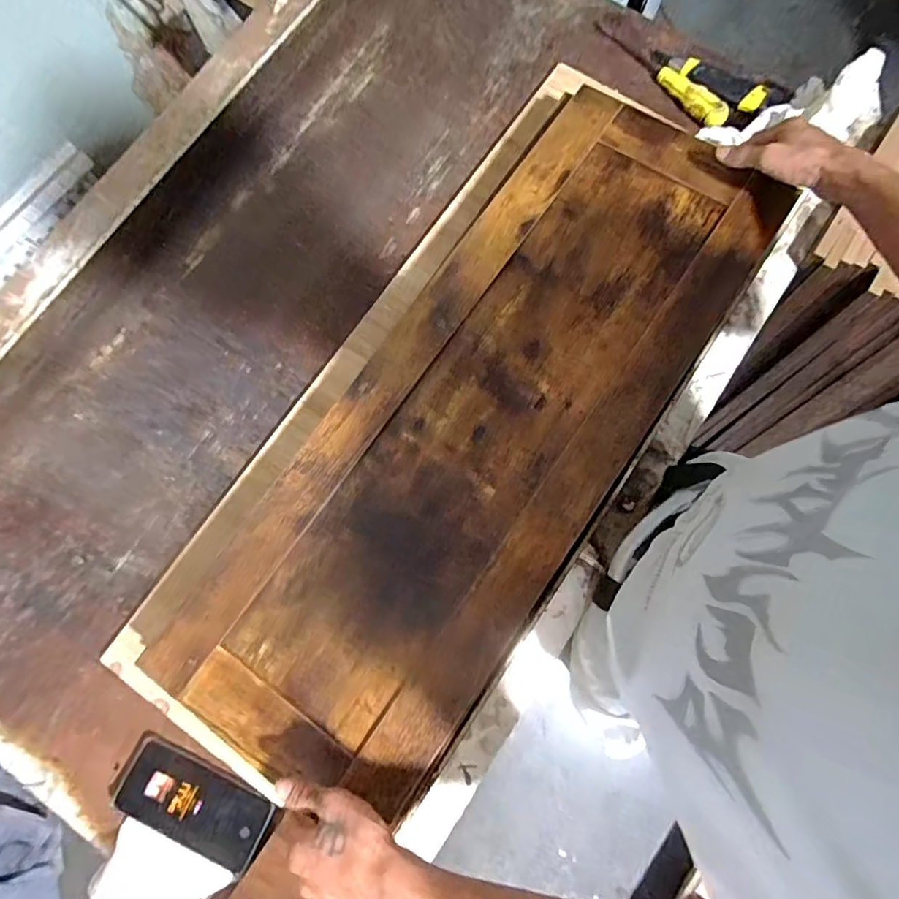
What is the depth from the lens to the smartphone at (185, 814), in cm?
61.1
